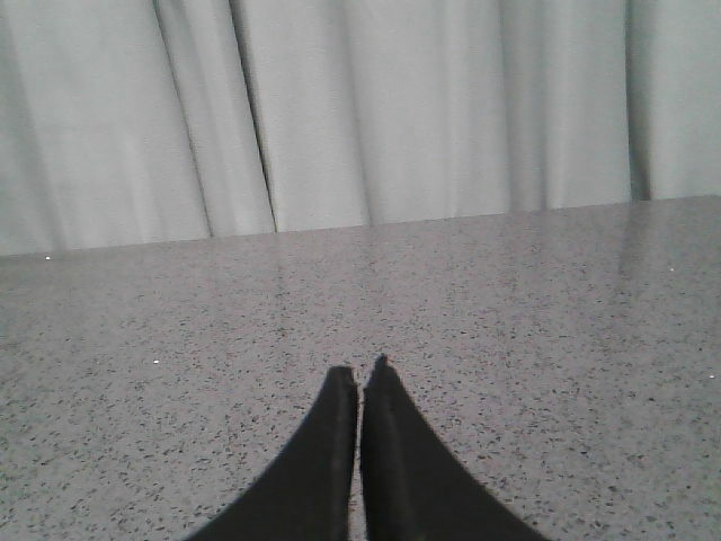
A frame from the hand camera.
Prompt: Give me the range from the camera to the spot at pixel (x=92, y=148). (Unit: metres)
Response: 0.581

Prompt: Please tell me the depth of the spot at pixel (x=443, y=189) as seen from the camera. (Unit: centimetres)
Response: 60.5

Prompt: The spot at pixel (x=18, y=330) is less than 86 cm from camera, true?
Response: yes

